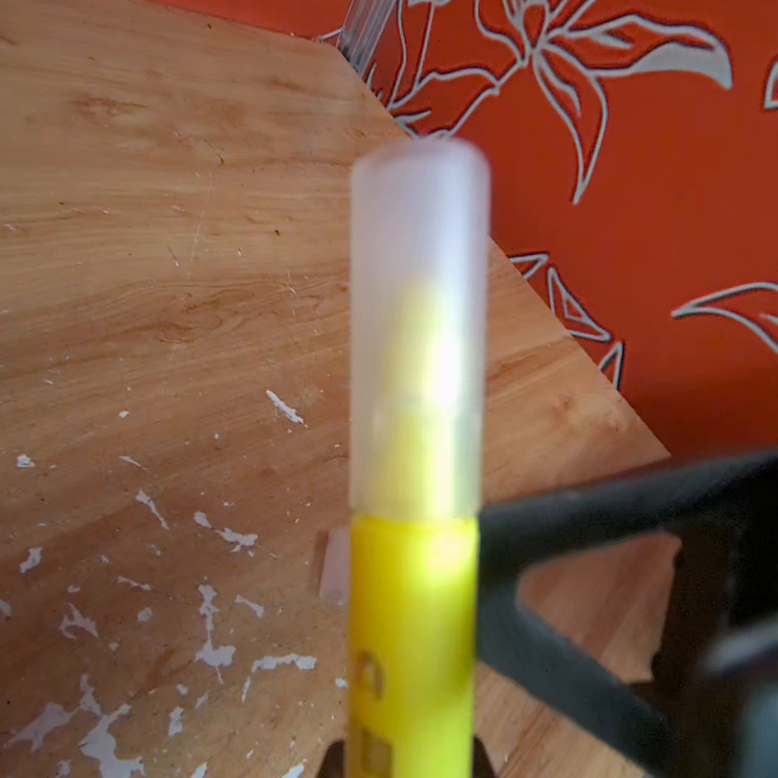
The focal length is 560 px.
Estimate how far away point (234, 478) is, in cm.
29.9
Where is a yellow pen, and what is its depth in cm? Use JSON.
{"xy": [420, 188], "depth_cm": 5.5}
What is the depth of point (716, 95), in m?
0.53
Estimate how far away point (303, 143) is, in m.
0.52
